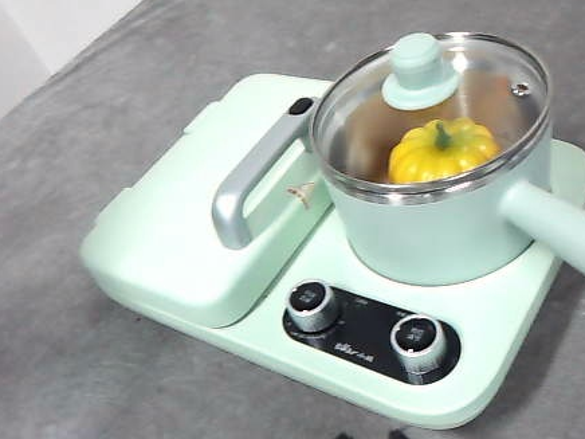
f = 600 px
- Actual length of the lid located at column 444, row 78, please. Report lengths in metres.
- 0.153 m
